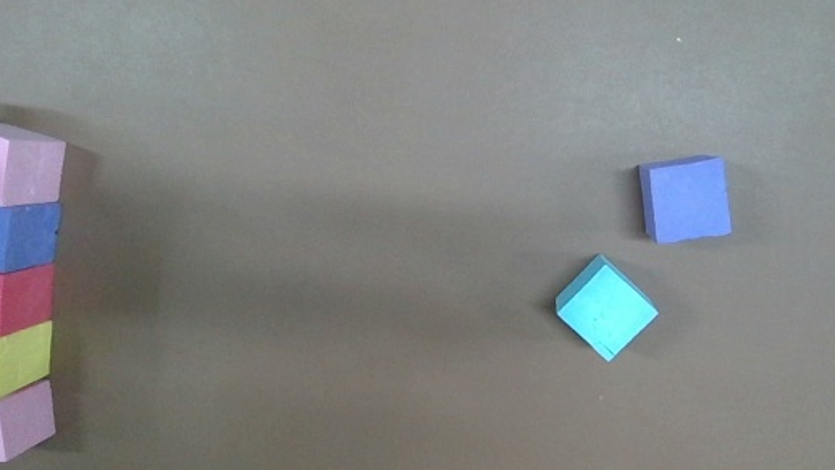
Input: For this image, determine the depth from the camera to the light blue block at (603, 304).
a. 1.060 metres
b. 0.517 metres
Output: b
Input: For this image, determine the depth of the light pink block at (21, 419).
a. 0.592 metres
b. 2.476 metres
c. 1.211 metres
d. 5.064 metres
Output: a
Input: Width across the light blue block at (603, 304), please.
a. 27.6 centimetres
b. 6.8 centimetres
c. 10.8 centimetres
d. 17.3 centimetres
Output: b
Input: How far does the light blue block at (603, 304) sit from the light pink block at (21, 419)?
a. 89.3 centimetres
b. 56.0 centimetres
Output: b
